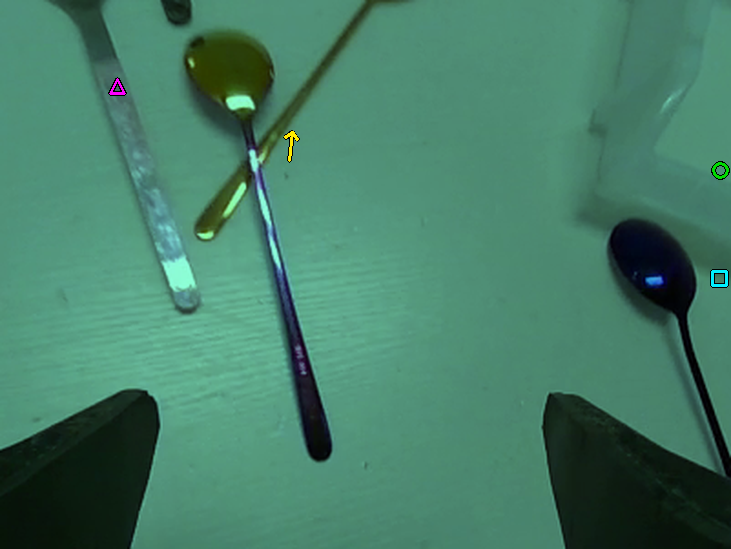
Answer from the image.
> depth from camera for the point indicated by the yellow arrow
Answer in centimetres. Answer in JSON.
{"estimate_cm": 34.6}
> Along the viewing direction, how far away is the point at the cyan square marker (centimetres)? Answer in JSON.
{"estimate_cm": 38.1}
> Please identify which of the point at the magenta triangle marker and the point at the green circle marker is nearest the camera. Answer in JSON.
{"estimate": "point at the magenta triangle marker"}
